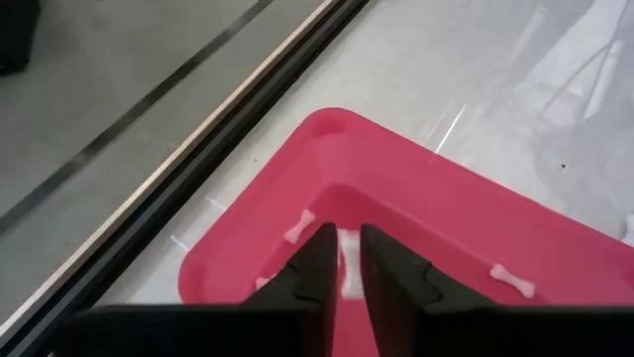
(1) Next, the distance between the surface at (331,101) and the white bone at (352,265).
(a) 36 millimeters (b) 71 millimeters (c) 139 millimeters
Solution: c
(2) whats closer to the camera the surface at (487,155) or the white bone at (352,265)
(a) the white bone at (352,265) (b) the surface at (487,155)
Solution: a
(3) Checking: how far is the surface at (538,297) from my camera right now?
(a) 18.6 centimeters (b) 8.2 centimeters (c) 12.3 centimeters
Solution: a
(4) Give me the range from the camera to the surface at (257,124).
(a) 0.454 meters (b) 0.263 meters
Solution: b
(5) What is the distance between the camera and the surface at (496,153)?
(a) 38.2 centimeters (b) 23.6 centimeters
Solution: b
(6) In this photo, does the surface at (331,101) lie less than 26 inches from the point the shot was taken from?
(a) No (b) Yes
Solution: b
